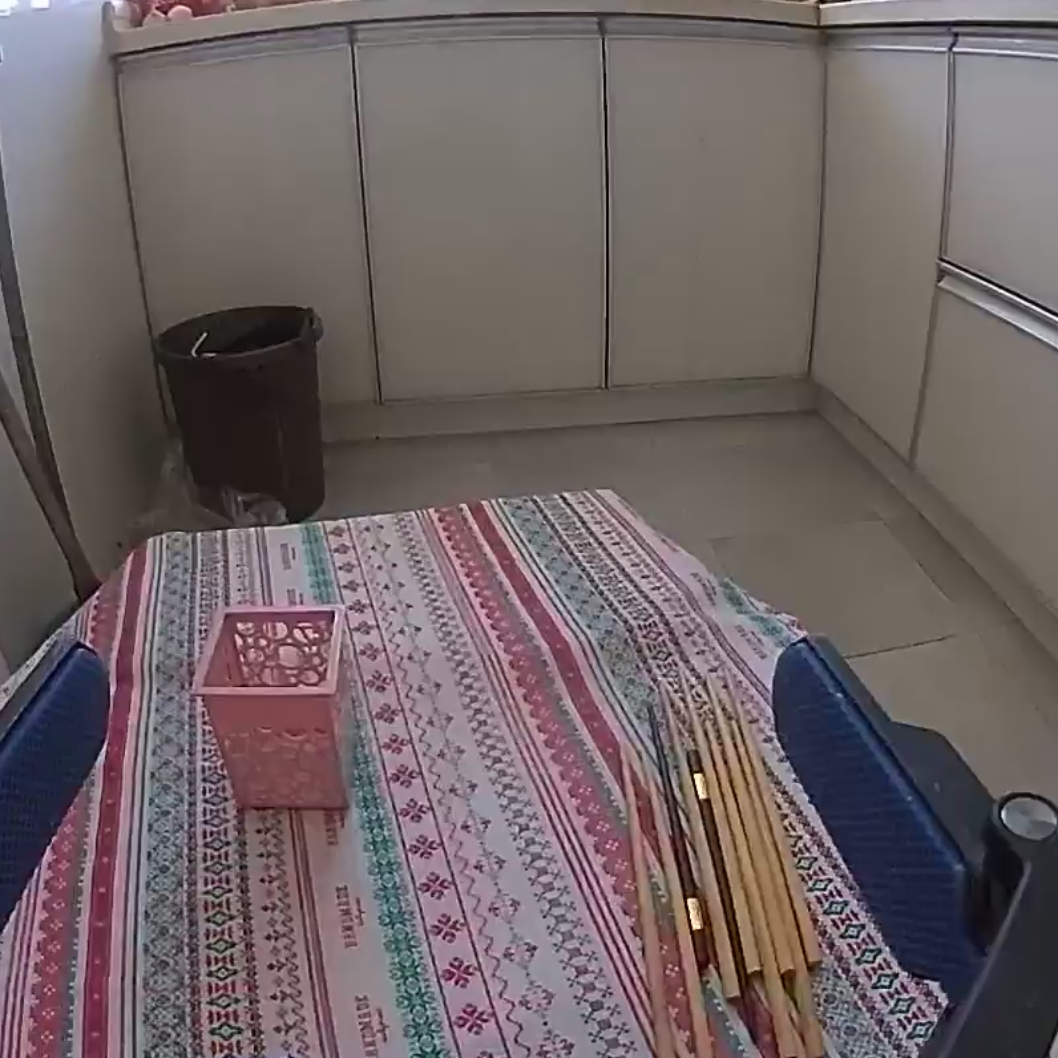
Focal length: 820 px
Query: With the gripper opened to 14 cm, will the dark waste bin fit between the fingers?
A. No B. Yes
Result: A.
Query: Compare the depth of the pink lattice holder and the dark waste bin. Which is farther?
A. the pink lattice holder B. the dark waste bin
Result: B.
Query: How much is the distance from the pink lattice holder seen at (279, 743) to the dark waste bin seen at (242, 371)?
A. 152.3 cm B. 75.9 cm
Result: B.
